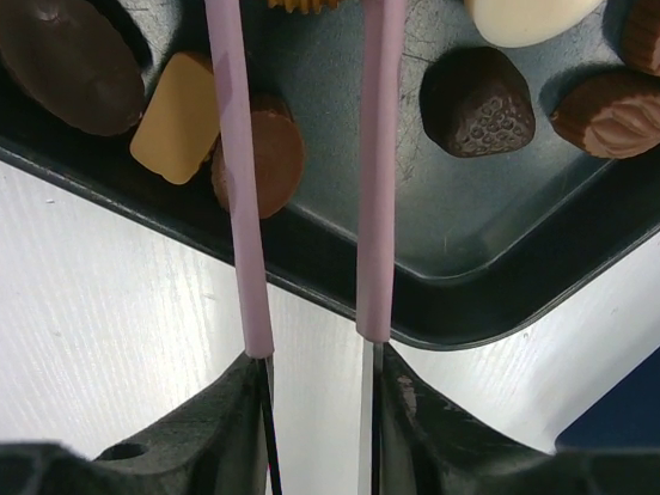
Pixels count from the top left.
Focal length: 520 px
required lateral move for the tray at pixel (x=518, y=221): right
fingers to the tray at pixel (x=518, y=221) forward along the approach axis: 2.3 inches
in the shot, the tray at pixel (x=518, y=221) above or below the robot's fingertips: above
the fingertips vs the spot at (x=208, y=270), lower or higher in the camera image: lower
